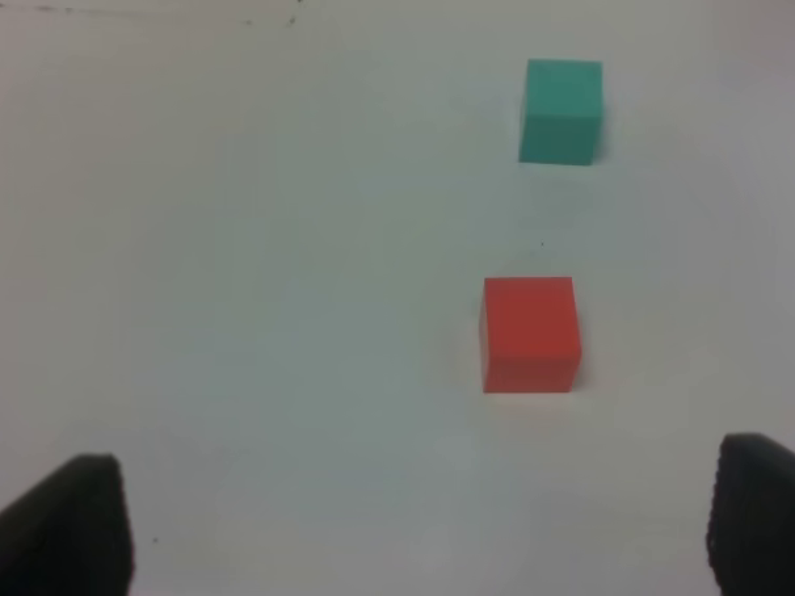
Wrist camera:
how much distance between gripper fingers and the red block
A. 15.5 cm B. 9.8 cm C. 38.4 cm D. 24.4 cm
D.

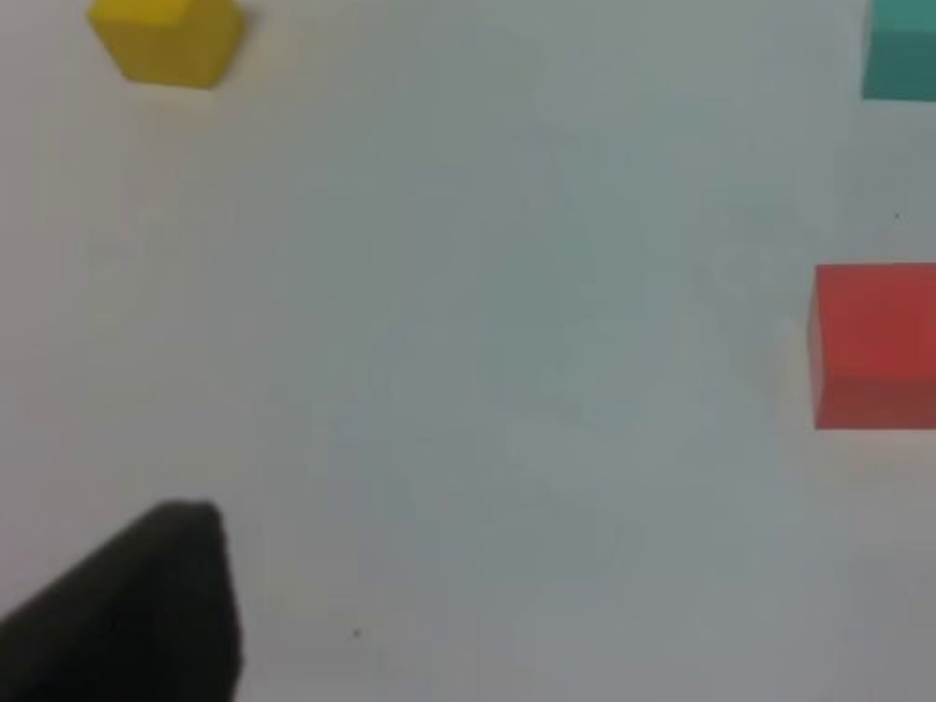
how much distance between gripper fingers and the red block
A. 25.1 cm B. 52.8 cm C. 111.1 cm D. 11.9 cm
A.

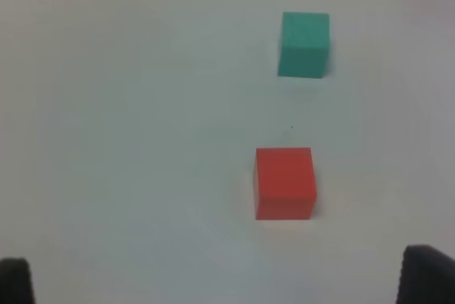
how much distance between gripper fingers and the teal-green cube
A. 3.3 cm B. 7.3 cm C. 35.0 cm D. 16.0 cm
C.

